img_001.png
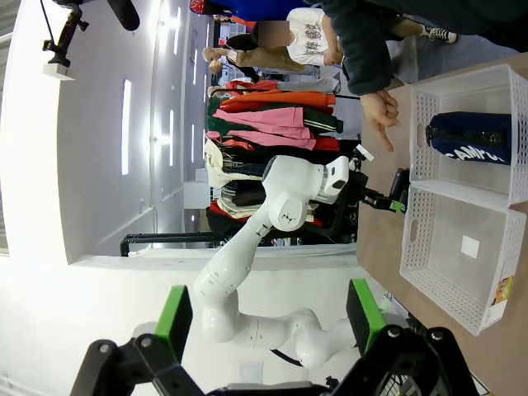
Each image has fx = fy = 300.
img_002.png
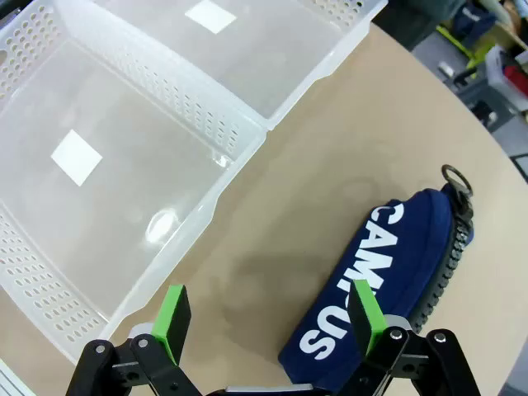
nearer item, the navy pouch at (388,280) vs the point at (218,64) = the navy pouch at (388,280)
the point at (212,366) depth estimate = 0.24 m
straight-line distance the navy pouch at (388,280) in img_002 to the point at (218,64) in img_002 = 0.25 m
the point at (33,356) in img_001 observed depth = 1.95 m
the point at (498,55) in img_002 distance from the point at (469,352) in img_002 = 1.37 m
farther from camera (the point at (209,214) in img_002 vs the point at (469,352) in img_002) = the point at (469,352) in img_002
